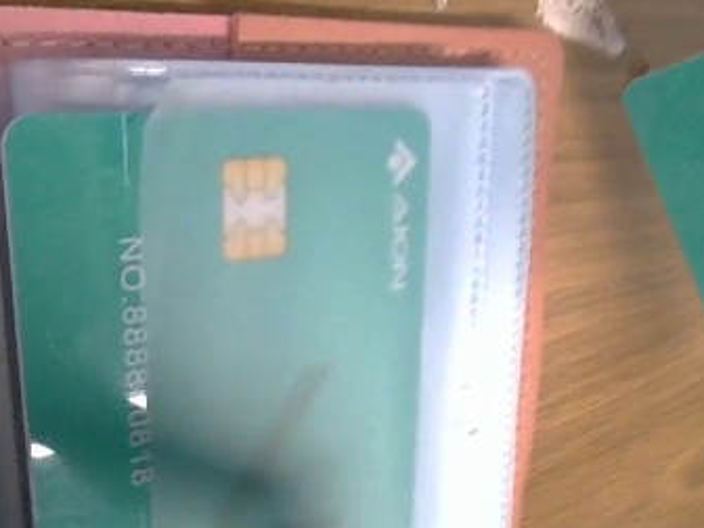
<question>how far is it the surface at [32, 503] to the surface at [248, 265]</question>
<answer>approx. 0.035m</answer>
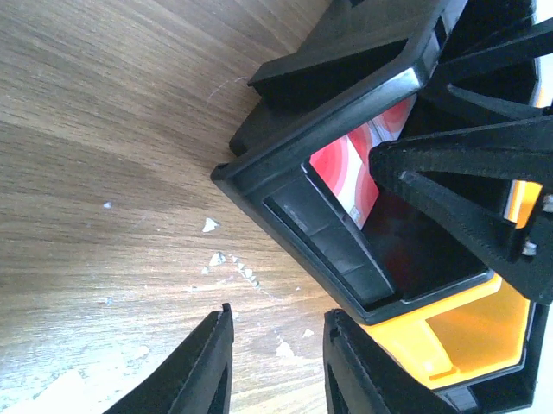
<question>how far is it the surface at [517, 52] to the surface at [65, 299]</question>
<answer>approx. 0.199m</answer>
